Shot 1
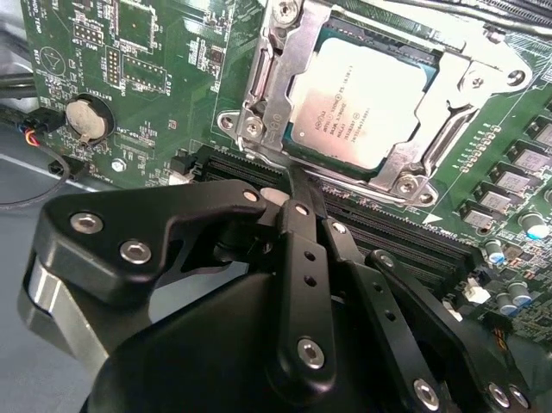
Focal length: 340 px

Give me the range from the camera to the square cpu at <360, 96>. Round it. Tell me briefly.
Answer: Looks like 0.13 m.
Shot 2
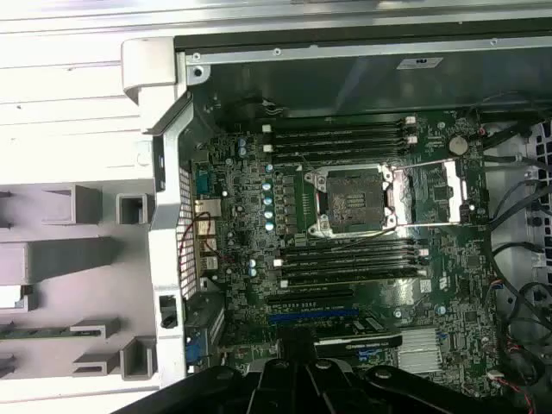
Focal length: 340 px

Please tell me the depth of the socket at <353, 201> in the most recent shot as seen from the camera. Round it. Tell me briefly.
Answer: Looks like 0.36 m.
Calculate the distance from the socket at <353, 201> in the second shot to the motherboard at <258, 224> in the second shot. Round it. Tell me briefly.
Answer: ~0.10 m
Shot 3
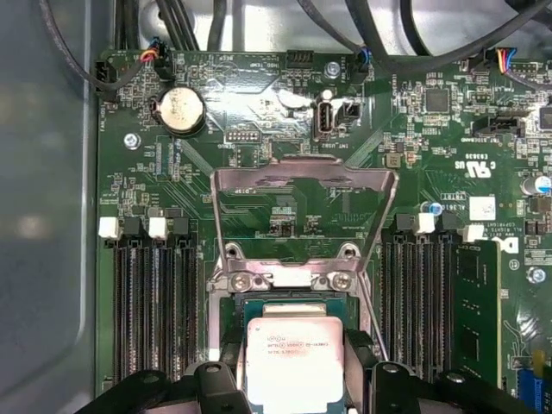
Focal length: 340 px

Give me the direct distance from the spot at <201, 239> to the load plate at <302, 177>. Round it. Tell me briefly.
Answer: I'd say 0.06 m.
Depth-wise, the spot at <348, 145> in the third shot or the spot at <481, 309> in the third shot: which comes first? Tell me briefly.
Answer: The spot at <481, 309> in the third shot is nearer.
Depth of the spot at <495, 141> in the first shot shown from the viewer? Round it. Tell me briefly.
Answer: Around 0.13 m.
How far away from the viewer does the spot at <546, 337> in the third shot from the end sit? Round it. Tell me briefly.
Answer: It's 0.19 m away.
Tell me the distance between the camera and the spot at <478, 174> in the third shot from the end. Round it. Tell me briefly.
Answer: Its depth is about 0.14 m.
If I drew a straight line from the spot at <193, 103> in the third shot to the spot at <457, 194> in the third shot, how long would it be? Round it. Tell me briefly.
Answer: Around 0.13 m.
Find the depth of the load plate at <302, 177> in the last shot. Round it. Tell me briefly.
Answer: Estimated at 0.16 m.
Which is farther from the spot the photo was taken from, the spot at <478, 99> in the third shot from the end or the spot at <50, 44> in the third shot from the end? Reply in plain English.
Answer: The spot at <50, 44> in the third shot from the end, I'd say.
